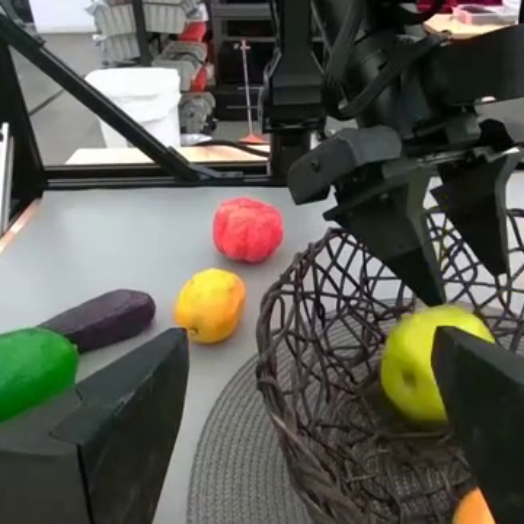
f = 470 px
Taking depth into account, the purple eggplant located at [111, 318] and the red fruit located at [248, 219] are 6.6 inches apart.
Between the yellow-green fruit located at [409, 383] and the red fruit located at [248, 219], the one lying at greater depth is the red fruit.
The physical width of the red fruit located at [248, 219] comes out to 2.8 inches.
